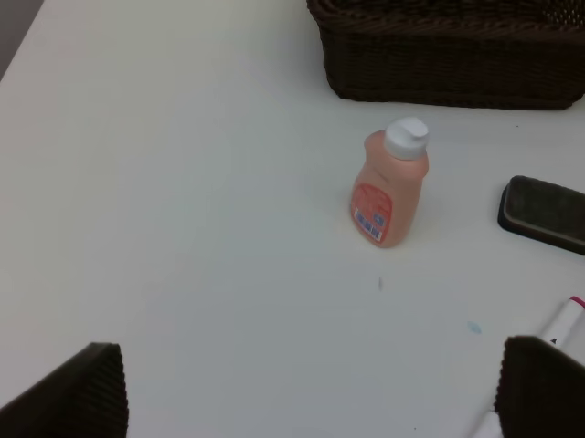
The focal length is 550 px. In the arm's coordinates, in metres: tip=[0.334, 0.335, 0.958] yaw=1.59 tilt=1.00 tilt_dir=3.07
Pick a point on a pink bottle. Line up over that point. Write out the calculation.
Pink bottle: at (390, 191)
Spot straight below the gripper: below the picture
Error right in the picture ≈ 0.083 m
Error up in the picture ≈ 0.178 m
Picture right, in the arm's axes = (cos(yaw), sin(yaw)) = (cos(1.59), sin(1.59)) = (-0.019, 1.000)
Picture up, in the arm's axes = (-sin(yaw), cos(yaw)) = (-1.000, -0.019)
Move = error right × picture right + error up × picture up = 0.083 × (-0.019, 1.000) + 0.178 × (-1.000, -0.019) = (-0.180, 0.080) m
Target = tip + move = (0.334, 0.335) + (-0.180, 0.080) = (0.154, 0.415) m
Distance to move = √((-0.180)² + 0.080²) = 0.197 m
Lined up to begin with (within 0.02 m)? 0.197 ≥ 0.02, so no
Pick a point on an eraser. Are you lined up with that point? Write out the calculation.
Eraser: at (544, 213)
Spot straight below the gripper: below the picture
Error right in the picture ≈ 0.222 m
Error up in the picture ≈ 0.205 m
Picture right, in the arm's axes = (cos(yaw), sin(yaw)) = (cos(1.59), sin(1.59)) = (-0.019, 1.000)
Picture up, in the arm's axes = (-sin(yaw), cos(yaw)) = (-1.000, -0.019)
Move = error right × picture right + error up × picture up = 0.222 × (-0.019, 1.000) + 0.205 × (-1.000, -0.019) = (-0.209, 0.218) m
Target = tip + move = (0.334, 0.335) + (-0.209, 0.218) = (0.125, 0.553) m
Distance to move = √((-0.209)² + 0.218²) = 0.302 m
Lined up (within 0.02 m)? 0.302 ≥ 0.02, so no
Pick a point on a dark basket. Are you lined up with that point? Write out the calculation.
Dark basket: at (448, 55)
Spot straight below the gripper: below the picture
Error right in the picture ≈ 0.146 m
Error up in the picture ≈ 0.322 m
Picture right, in the arm's axes = (cos(yaw), sin(yaw)) = (cos(1.59), sin(1.59)) = (-0.019, 1.000)
Picture up, in the arm's axes = (-sin(yaw), cos(yaw)) = (-1.000, -0.019)
Move = error right × picture right + error up × picture up = 0.146 × (-0.019, 1.000) + 0.322 × (-1.000, -0.019) = (-0.325, 0.140) m
Target = tip + move = (0.334, 0.335) + (-0.325, 0.140) = (0.009, 0.475) m
Distance to move = √((-0.325)² + 0.140²) = 0.354 m
Lined up (within 0.02 m)? 0.354 ≥ 0.02, so no
